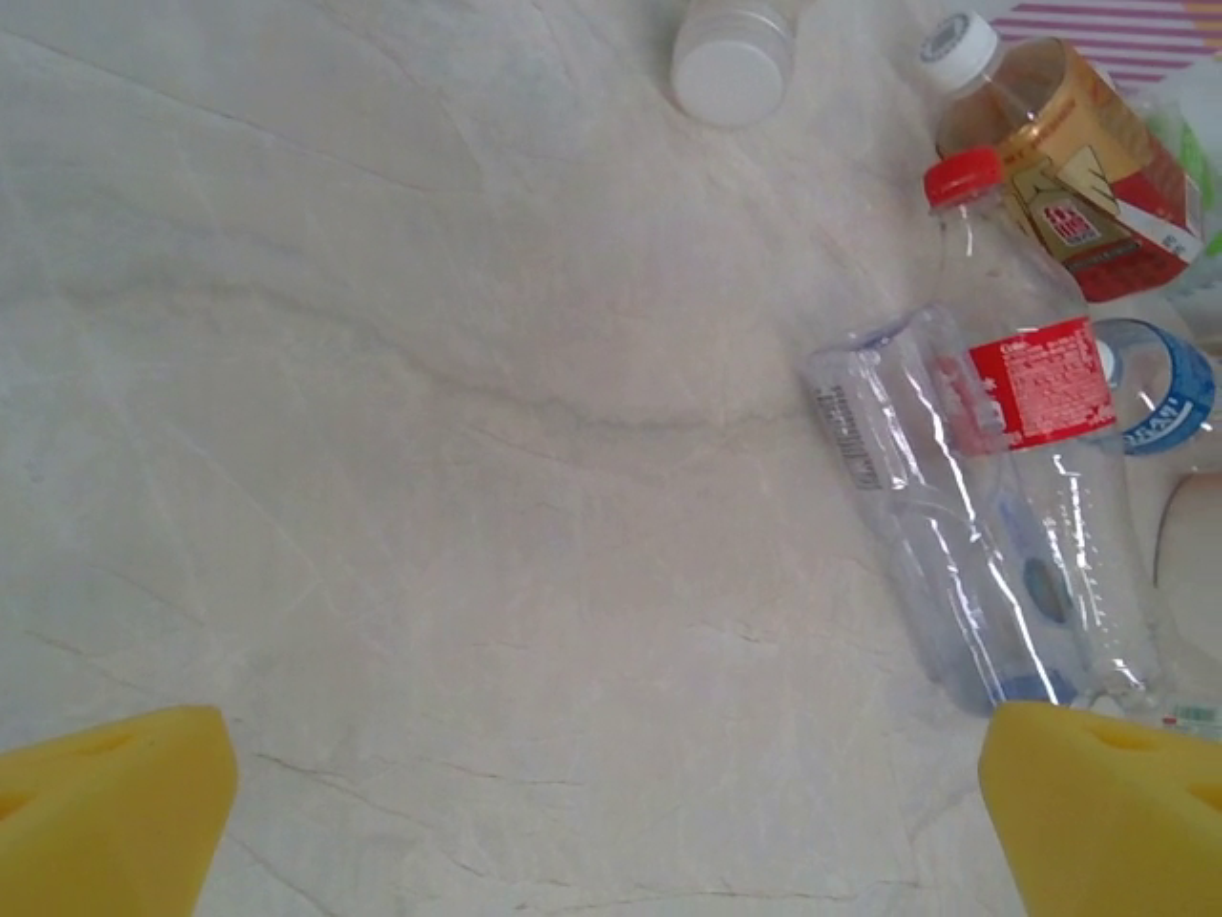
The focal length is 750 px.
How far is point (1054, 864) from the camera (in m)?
0.08
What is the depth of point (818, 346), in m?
0.30
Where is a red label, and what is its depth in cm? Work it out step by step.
Location: (1041, 377)
Edge pixels: (1028, 333), (1059, 439)
Apparent size = √((1059 - 1028)² + (439 - 333)²) = 110 px
True size ≈ 4.4 cm
Depth = focal length · true size / apparent size = 750 · 4.4 / 110 = 30.0 cm
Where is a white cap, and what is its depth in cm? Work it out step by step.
Location: (732, 67)
Edge pixels: (673, 63), (791, 63)
Apparent size = 791 - 673 = 118 px
True size ≈ 3.9 cm
Depth = focal length · true size / apparent size = 750 · 3.9 / 118 = 24.8 cm
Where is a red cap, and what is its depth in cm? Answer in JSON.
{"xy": [969, 172], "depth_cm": 31.3}
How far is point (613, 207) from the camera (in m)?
0.26
